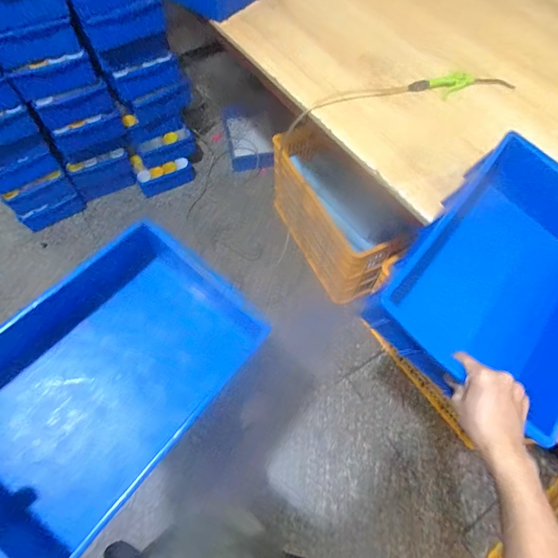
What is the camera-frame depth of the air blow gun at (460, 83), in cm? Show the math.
Edge pixels: (406, 91), (507, 81)
True size across the view ≈ 27.1 cm
Size in the image = sqrt((507 - 406)^2 + (91 - 81)^2) = 101 px
Focal length ≈ 350 px
Depth = focal length * true size / size in the image = 350 * 27.1 / 101 = 93.9 cm
